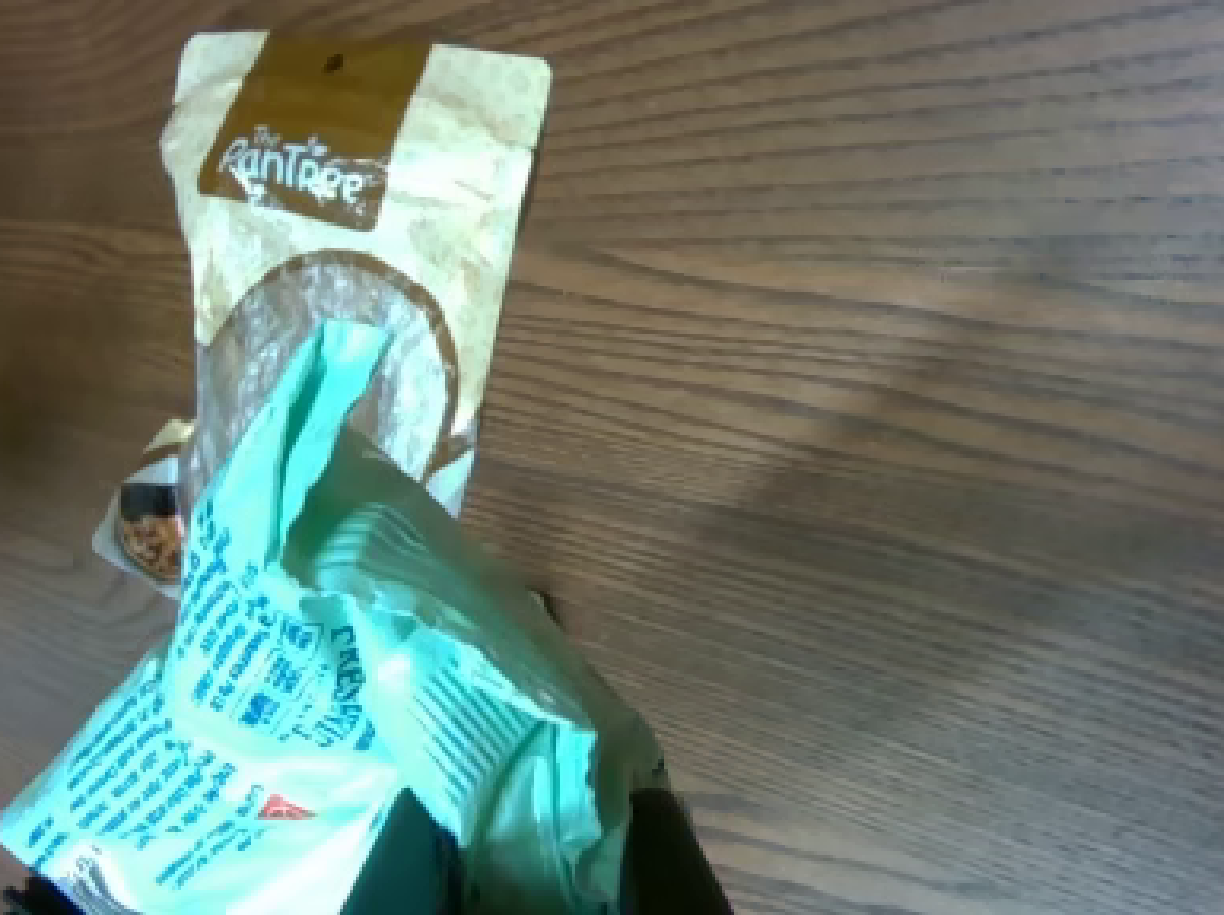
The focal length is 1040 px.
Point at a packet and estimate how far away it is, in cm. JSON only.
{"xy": [344, 147], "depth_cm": 33.1}
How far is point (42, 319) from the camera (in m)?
0.49
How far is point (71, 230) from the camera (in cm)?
47.1
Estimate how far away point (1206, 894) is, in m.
0.25
